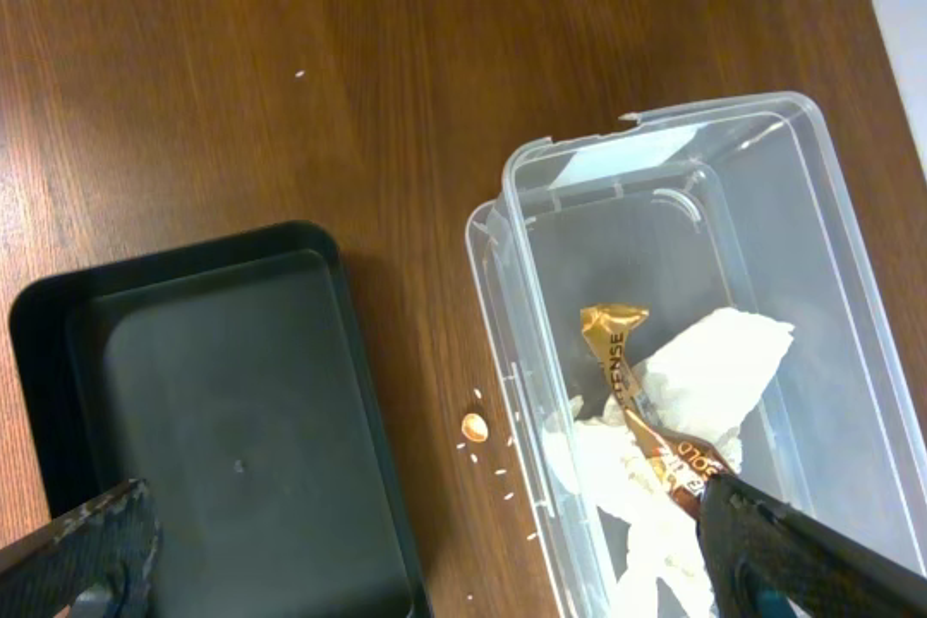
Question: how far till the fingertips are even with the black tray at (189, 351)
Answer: 23.4 centimeters

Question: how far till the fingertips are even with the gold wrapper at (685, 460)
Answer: 19.1 centimeters

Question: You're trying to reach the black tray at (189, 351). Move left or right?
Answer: Left

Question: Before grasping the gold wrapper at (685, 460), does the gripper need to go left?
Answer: No

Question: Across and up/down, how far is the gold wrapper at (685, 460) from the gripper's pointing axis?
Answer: 15.2 centimeters to the right, 15.6 centimeters down

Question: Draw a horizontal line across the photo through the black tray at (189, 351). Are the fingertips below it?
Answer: Yes

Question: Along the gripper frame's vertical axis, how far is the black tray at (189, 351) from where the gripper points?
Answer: 10.6 centimeters down

